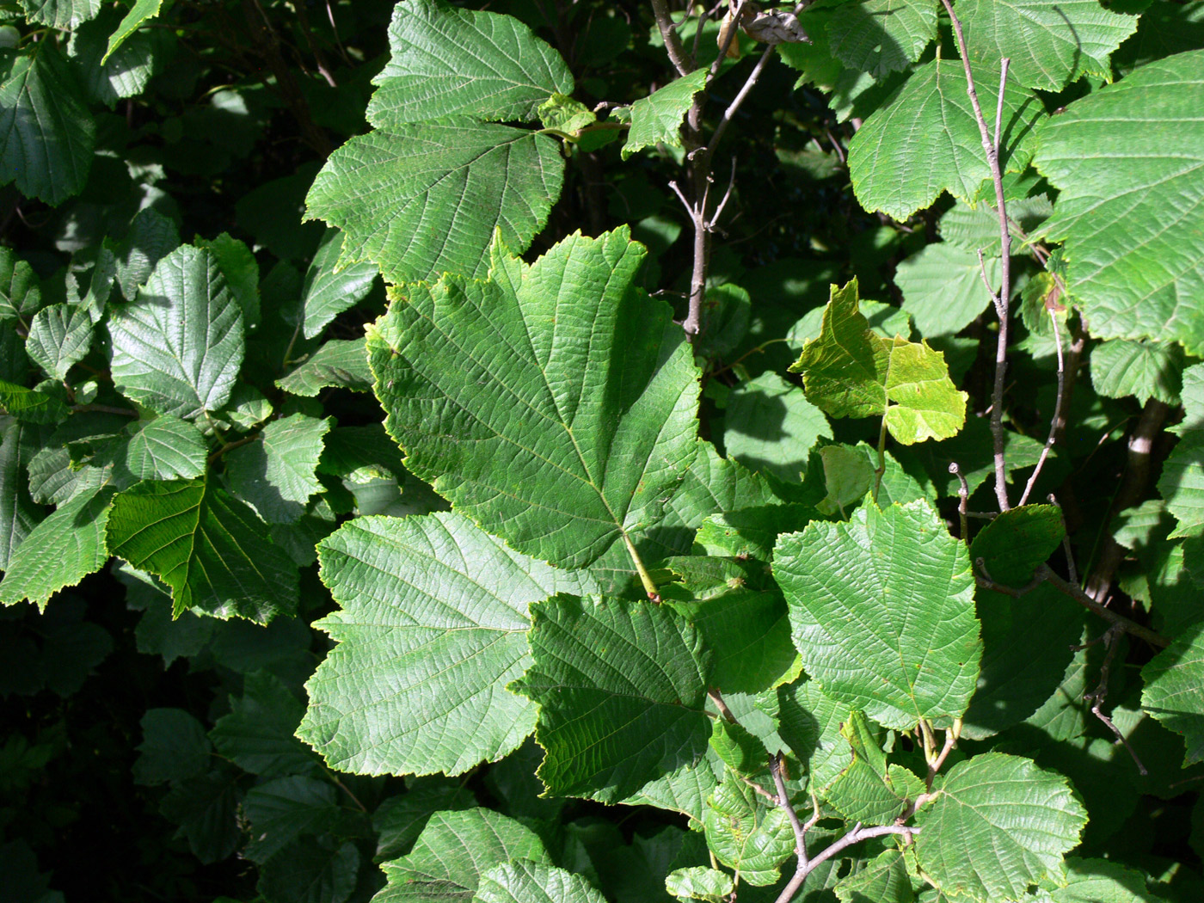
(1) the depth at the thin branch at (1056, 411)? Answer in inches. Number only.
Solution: 17
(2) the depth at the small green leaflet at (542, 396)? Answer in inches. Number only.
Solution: 14
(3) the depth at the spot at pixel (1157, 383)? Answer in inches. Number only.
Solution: 21
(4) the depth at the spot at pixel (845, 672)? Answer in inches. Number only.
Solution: 13
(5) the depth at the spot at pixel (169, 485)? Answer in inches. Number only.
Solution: 18
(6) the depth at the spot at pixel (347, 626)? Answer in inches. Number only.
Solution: 15
